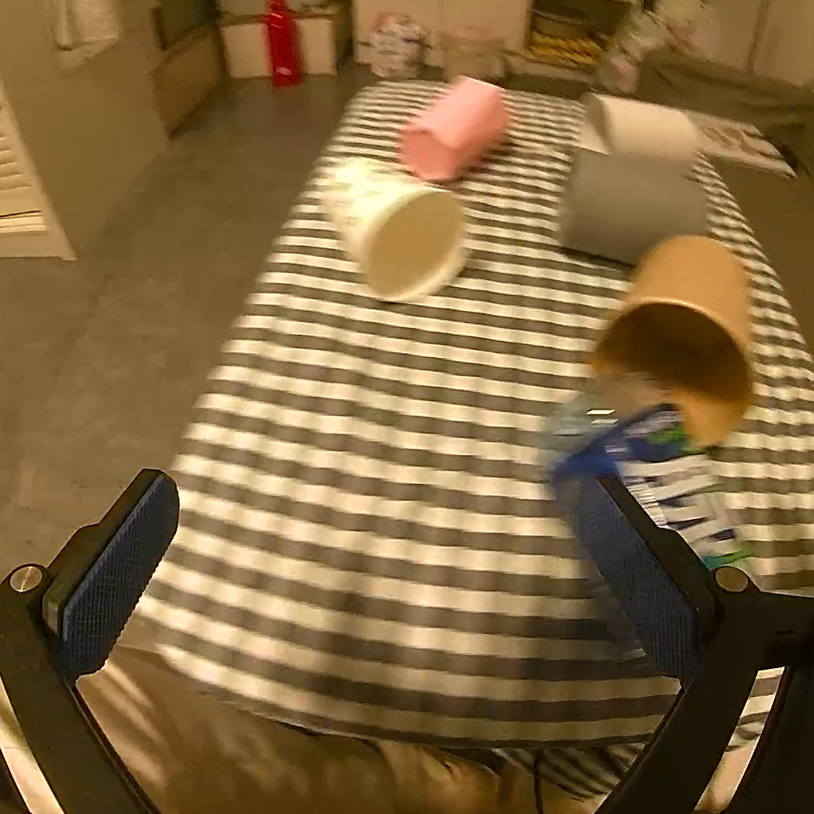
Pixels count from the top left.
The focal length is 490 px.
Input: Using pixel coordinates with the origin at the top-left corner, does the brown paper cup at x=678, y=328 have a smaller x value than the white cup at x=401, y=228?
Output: No.
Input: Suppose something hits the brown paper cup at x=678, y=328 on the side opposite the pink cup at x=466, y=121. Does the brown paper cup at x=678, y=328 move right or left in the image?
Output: Left.
